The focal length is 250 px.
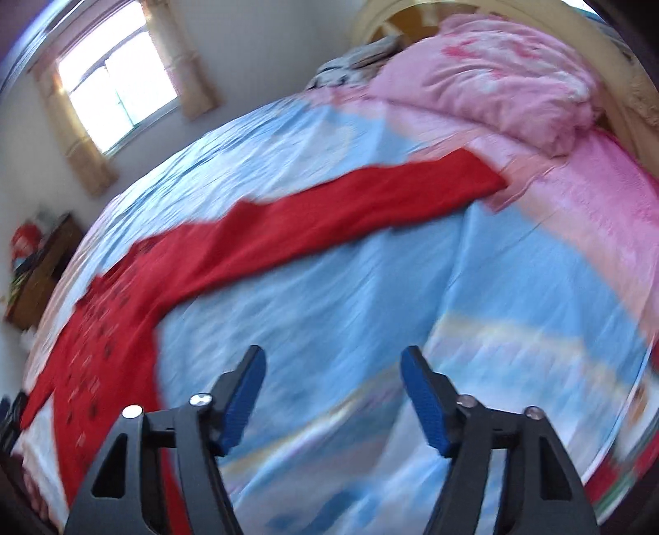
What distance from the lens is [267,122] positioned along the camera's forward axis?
66.4 centimetres

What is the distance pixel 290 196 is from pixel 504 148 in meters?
0.303

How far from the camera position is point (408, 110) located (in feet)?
1.374

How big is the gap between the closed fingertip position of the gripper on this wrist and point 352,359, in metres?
0.029

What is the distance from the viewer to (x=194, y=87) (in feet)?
4.083

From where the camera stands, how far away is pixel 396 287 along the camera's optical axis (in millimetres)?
175

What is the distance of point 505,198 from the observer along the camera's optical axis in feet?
0.648

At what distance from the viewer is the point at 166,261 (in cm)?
27.5

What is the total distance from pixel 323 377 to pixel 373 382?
0.104 ft

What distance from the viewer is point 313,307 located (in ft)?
0.606

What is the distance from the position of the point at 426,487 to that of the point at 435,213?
0.206 m

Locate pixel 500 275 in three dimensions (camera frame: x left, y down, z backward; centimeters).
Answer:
(-12.1, -0.5, -15.3)

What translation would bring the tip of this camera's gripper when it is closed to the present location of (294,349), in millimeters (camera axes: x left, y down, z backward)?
(27, 10, -40)

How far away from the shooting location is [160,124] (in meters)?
1.412

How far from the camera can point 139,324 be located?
21.2cm

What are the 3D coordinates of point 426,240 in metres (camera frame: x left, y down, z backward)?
(-0.076, -0.034, -0.194)

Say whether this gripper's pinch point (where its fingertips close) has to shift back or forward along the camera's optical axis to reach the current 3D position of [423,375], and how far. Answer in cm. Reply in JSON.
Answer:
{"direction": "back", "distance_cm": 4.4}

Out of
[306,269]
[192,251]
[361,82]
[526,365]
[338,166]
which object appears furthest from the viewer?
[361,82]

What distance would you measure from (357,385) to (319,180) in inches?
9.73

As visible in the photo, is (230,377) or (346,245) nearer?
(230,377)

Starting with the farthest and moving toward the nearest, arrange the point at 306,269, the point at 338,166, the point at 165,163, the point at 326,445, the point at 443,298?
the point at 165,163 > the point at 338,166 > the point at 306,269 > the point at 443,298 > the point at 326,445

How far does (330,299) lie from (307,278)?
0.030 m

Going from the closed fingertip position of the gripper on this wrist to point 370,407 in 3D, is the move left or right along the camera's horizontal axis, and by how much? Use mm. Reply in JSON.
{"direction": "right", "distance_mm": 21}

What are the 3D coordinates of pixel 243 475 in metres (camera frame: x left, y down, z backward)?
(0.059, 0.129, -0.124)

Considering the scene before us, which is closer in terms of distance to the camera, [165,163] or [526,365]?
[526,365]

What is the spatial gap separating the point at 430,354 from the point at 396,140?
1.044ft
